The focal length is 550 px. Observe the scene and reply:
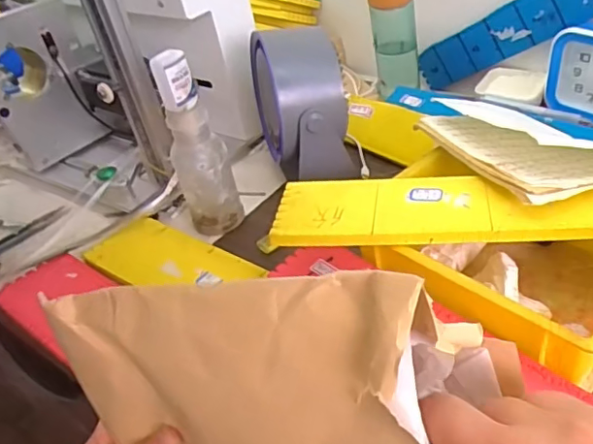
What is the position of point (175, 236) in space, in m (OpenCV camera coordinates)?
(-0.128, 0.015, 0.610)

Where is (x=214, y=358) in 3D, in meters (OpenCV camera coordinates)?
(-0.036, 0.061, 0.250)

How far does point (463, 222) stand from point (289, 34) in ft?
0.900

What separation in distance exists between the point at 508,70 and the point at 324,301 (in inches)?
23.69

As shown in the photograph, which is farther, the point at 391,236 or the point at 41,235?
the point at 41,235

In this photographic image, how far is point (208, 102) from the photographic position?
725 millimetres

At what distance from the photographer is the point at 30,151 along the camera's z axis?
2.446 feet

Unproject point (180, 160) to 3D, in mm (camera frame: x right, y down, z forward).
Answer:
(-118, -64, 589)

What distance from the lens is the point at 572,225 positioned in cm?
40.3

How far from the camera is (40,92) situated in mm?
729

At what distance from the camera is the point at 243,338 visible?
240 millimetres

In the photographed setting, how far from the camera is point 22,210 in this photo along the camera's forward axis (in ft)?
2.577

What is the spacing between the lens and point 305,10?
841 millimetres

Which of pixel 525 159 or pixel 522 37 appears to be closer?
pixel 525 159

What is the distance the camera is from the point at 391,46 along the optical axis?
0.721 meters

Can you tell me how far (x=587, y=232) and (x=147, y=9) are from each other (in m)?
0.518

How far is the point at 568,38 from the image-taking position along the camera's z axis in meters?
0.597

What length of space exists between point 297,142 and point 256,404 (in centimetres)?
38.6

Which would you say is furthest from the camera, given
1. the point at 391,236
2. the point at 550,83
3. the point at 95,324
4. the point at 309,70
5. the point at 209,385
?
the point at 550,83

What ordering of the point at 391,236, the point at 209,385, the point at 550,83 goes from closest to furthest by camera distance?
1. the point at 209,385
2. the point at 391,236
3. the point at 550,83

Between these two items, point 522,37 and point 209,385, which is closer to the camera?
point 209,385

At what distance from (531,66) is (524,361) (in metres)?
0.452

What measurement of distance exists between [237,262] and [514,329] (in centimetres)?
28.9
